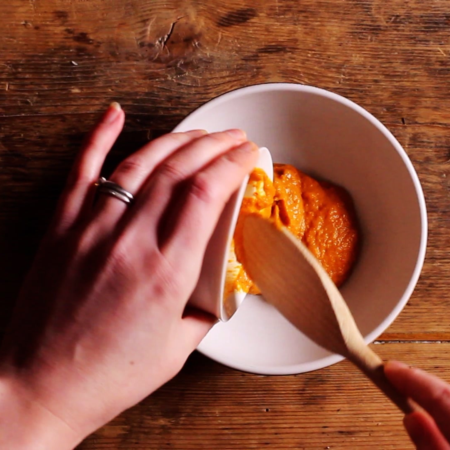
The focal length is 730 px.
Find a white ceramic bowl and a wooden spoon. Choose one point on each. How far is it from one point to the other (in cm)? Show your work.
White ceramic bowl: pixel (377, 206), depth ≈ 44.8 cm
Wooden spoon: pixel (308, 298), depth ≈ 35.8 cm
Gap in the image plane ≈ 6.6 cm
Depth gap = 44.8 − 35.8 = 9.0 cm
Total distance = √(gap in the image plane² + depth gap²) = √(6.6² + 9.0²) = 11.2 cm
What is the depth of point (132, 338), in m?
0.330
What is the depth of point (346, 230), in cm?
45.8
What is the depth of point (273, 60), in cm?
46.1
